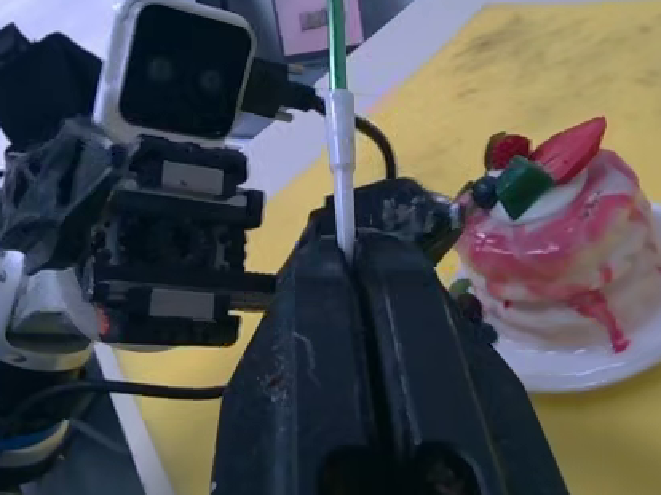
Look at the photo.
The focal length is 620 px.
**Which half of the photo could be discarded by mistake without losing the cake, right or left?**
Left.

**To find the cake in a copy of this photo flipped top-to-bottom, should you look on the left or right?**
Right.

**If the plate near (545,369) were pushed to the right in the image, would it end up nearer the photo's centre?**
No.

